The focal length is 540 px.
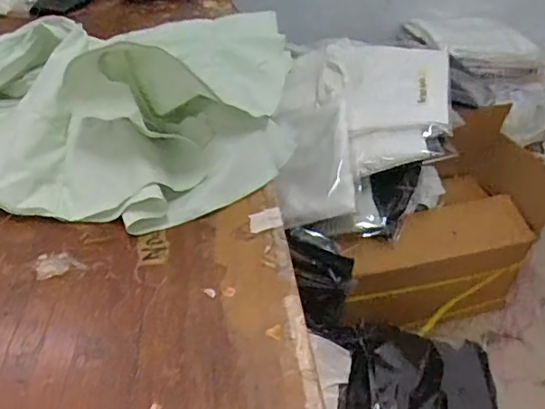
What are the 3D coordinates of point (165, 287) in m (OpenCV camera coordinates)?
(-0.080, 0.062, 0.400)

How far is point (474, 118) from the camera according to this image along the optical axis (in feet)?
3.93

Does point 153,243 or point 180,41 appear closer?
point 153,243

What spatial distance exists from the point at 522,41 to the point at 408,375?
0.94 metres

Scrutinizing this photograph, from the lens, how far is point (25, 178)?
45.4 cm

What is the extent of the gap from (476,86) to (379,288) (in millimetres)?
562

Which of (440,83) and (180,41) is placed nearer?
(180,41)

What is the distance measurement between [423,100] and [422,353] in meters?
0.52

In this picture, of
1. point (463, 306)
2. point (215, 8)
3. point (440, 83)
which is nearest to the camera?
point (215, 8)

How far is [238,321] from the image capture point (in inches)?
15.02

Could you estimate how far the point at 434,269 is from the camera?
1.19m

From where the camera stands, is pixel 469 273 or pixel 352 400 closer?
pixel 352 400

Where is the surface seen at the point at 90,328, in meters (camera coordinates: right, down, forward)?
(-0.127, 0.087, 0.366)

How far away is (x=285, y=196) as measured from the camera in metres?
1.11

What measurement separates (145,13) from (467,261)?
831 millimetres

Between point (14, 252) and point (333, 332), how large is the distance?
2.687 ft

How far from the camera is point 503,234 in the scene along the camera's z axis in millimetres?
1241

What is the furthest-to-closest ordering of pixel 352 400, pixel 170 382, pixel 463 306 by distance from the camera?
pixel 463 306 → pixel 352 400 → pixel 170 382

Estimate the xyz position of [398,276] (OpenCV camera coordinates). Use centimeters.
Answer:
(25.4, 14.8, 115.7)

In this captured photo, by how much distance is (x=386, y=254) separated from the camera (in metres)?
1.15

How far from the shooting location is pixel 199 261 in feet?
1.39

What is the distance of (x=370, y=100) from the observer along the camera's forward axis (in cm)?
115.9

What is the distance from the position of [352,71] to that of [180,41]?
594mm
